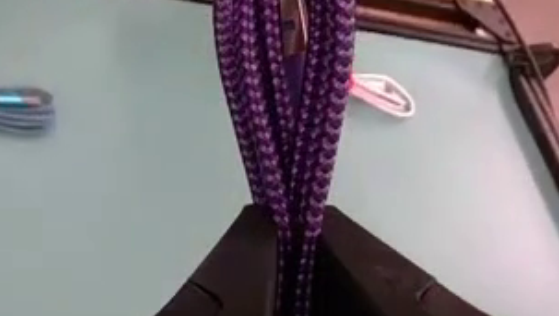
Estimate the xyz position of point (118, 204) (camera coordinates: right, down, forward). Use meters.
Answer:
(-0.105, 0.030, 0.387)

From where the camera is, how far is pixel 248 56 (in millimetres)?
100

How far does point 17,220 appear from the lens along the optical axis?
358 millimetres

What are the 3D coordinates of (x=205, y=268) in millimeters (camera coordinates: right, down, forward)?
(-10, 14, 79)

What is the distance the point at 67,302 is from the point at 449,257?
10.73 inches

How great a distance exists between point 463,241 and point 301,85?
1.308 feet

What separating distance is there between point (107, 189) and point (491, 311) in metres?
0.284

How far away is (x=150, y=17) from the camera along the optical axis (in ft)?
1.598

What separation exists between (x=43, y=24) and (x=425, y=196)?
1.069 ft

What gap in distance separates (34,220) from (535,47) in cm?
49.9

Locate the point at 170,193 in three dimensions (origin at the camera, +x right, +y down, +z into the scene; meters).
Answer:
(-0.074, 0.024, 0.405)

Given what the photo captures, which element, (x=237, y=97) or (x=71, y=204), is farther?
(x=71, y=204)

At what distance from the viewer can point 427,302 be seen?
0.233 feet

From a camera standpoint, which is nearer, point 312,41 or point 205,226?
point 312,41

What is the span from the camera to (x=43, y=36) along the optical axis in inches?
17.31

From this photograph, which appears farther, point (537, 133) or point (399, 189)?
point (537, 133)

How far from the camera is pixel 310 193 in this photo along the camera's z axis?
0.324ft

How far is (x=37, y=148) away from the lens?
0.390 meters

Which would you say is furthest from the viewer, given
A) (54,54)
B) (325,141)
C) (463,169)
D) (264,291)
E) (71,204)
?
(463,169)

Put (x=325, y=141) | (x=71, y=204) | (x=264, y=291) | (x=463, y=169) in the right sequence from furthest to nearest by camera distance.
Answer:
(x=463, y=169), (x=71, y=204), (x=325, y=141), (x=264, y=291)

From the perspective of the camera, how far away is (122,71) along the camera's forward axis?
449mm

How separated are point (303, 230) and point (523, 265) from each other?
426mm

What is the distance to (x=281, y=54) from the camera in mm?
102
